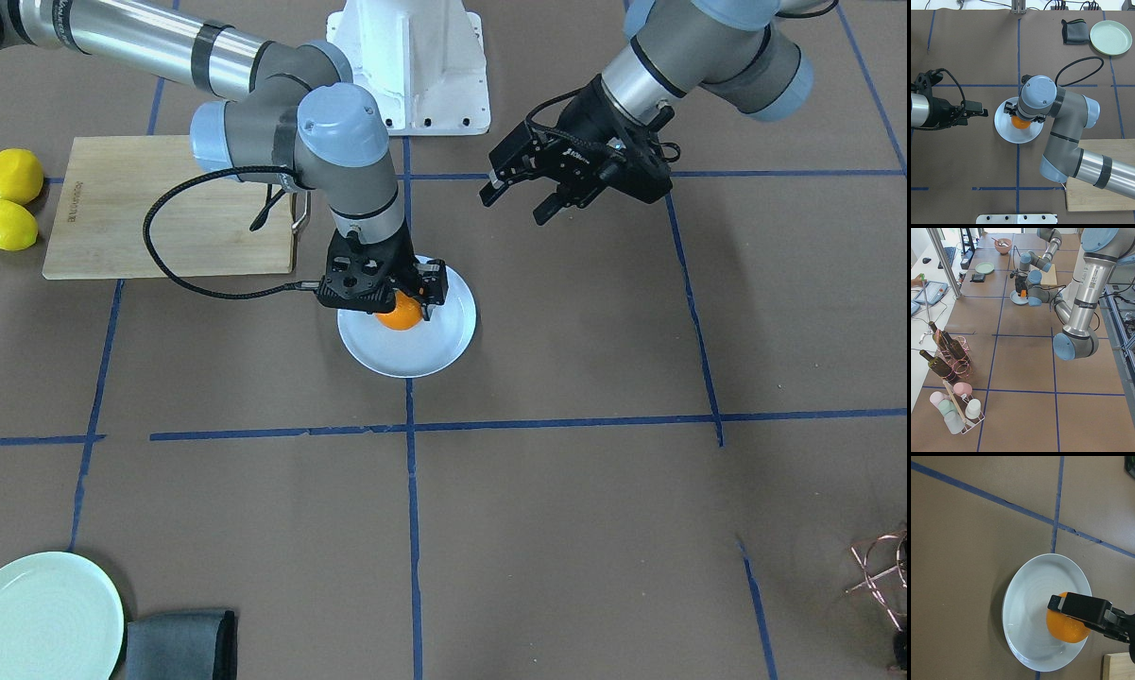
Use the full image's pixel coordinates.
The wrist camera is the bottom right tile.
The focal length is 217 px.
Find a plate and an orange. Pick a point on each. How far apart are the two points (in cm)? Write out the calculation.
Plate: at (1028, 605), depth ≈ 34.5 cm
Orange: at (1067, 632), depth ≈ 29.9 cm
Gap in the image plane ≈ 6.5 cm
Depth gap = 34.5 - 29.9 = 4.6 cm
Distance = √(gap in the image plane² + depth gap²) = √(6.5² + 4.6²) = 8.0 cm
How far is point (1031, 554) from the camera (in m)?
0.358
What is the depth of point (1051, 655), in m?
0.364
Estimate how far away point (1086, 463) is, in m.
0.456
